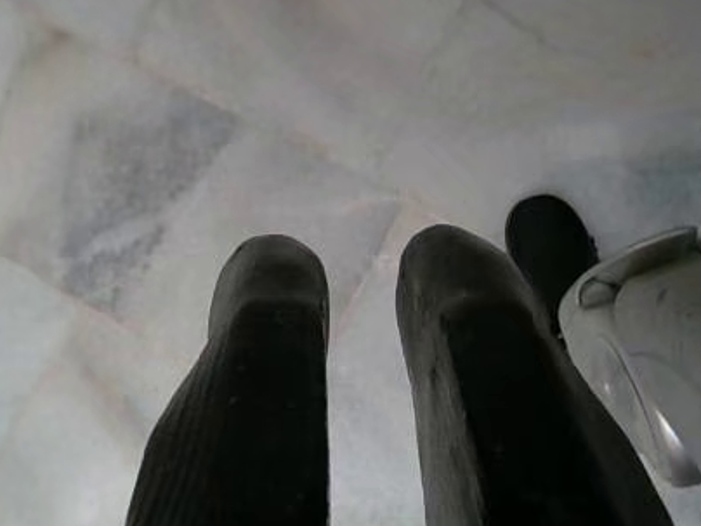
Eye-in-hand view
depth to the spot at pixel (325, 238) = 692 millimetres
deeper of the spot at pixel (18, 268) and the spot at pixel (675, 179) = the spot at pixel (18, 268)
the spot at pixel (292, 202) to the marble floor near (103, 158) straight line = 211 millimetres
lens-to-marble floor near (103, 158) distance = 733 millimetres
